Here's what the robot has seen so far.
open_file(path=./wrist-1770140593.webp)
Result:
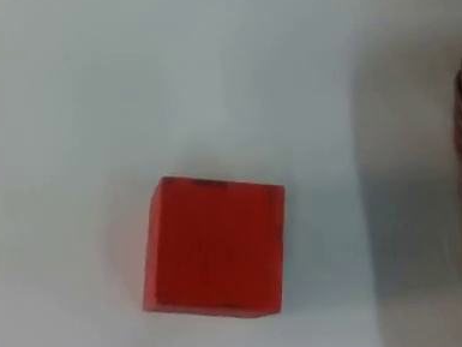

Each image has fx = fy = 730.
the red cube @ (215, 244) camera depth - 28 cm
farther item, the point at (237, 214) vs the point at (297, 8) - the point at (297, 8)
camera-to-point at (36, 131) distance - 32 cm
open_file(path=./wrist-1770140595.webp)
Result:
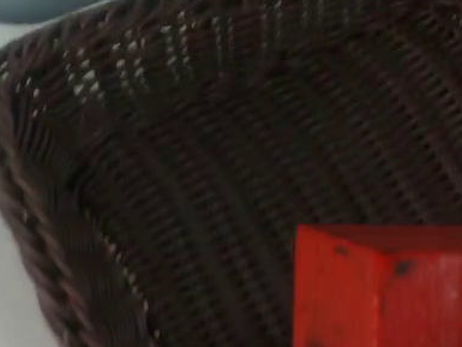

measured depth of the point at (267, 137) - 36 cm
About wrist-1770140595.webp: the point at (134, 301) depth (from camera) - 31 cm
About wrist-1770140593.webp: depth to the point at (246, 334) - 32 cm
